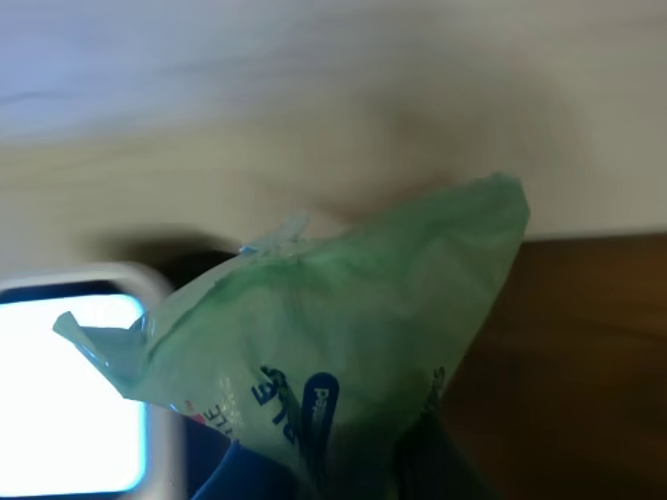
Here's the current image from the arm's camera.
- depth at pixel (549,475): 21cm.
- true distance pixel (537,256) to pixel (38,379): 26cm.
- further back: pixel (537,256) or pixel (38,379): Pixel (537,256).
